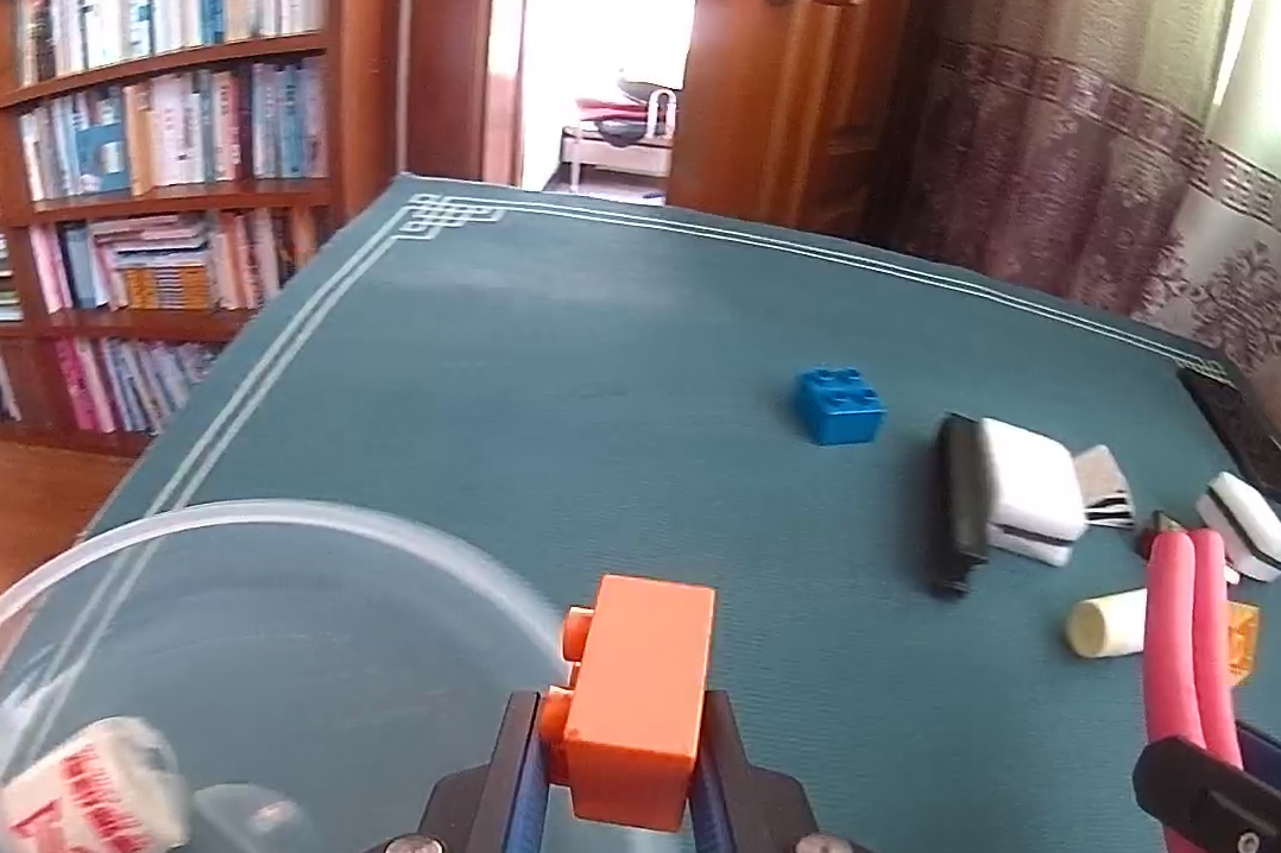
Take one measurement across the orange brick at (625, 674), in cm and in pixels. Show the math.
Physical size ≈ 4.1 cm
Endpoints: (605, 821), (639, 579)
Size in the image = sqrt((639 - 605)^2 + (821 - 579)^2) = 244 px
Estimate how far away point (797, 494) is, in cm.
29.4
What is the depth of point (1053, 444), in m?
0.295
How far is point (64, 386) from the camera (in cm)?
124.9
